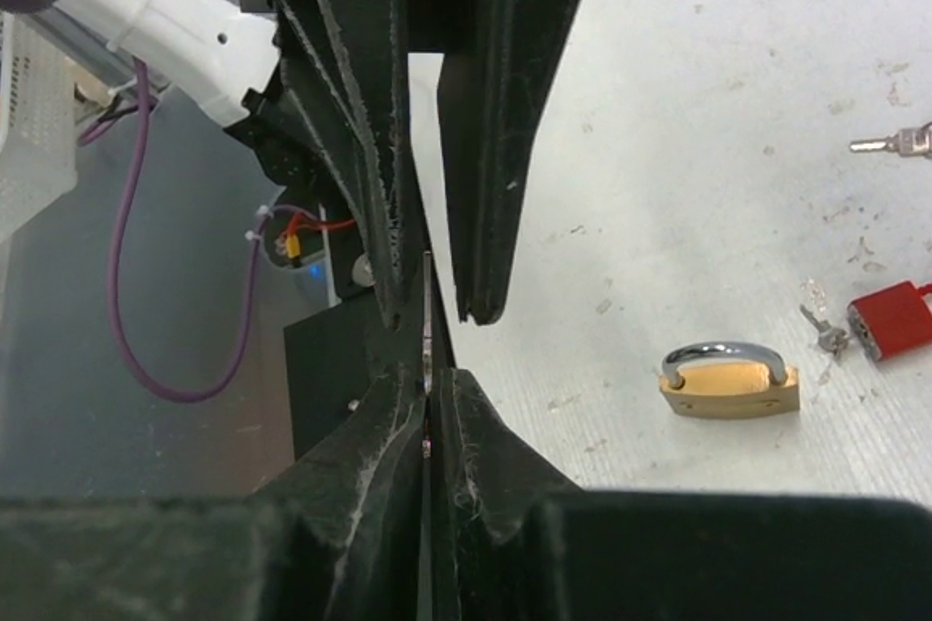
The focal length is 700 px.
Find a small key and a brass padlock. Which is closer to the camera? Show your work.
Small key: at (831, 337), depth ~ 38.7 cm
Brass padlock: at (745, 387), depth ~ 34.9 cm
Comparison: 34.9 < 38.7
Closer: brass padlock
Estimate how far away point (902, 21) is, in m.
0.44
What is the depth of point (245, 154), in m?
0.69
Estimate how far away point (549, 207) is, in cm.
50.6
